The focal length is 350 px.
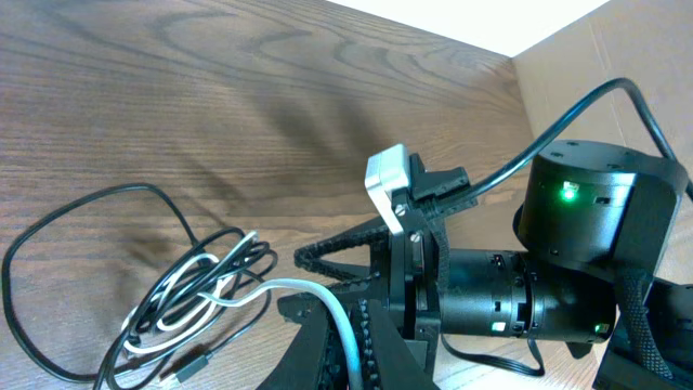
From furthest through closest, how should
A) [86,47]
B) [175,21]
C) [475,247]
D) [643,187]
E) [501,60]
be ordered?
[501,60] > [475,247] > [175,21] > [86,47] > [643,187]

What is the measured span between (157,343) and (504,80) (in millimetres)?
843

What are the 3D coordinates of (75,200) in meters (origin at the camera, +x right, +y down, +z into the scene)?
(-0.234, 0.005, 0.298)

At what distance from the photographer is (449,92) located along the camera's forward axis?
674 millimetres

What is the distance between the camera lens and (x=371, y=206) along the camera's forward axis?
0.49m

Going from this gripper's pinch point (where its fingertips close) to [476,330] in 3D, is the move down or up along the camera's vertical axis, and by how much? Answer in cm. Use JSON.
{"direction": "down", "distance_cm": 5.0}

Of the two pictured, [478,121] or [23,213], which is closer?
[23,213]

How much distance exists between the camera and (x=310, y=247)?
268 mm

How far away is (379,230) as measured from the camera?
0.25m

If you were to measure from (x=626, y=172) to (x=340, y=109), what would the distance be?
14.98 inches

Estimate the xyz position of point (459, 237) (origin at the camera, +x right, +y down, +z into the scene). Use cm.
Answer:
(18.6, 7.1, 59.1)

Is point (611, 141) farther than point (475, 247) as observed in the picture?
Yes

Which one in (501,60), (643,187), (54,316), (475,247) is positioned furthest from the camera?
(501,60)

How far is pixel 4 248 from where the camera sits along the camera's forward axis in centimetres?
26.6

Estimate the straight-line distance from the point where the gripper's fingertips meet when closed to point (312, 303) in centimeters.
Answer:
13.3

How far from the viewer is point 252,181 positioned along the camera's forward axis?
1.304 feet

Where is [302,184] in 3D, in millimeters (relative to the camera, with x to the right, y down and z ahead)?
(-57, -13, 435)

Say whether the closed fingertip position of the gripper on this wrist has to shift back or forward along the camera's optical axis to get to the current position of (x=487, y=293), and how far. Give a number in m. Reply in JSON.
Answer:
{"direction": "forward", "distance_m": 0.116}

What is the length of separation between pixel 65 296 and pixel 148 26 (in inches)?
10.80

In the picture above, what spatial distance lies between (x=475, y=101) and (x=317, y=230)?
1.576ft

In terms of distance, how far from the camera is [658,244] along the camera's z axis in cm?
16.7

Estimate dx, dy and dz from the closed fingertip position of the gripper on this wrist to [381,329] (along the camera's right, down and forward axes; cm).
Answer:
(0.8, -0.5, -2.1)

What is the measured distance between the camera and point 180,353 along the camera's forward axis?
318 millimetres

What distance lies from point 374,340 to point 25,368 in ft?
1.06

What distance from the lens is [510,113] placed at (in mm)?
802

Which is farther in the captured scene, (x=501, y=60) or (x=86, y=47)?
(x=501, y=60)

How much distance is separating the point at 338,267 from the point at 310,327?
200 millimetres
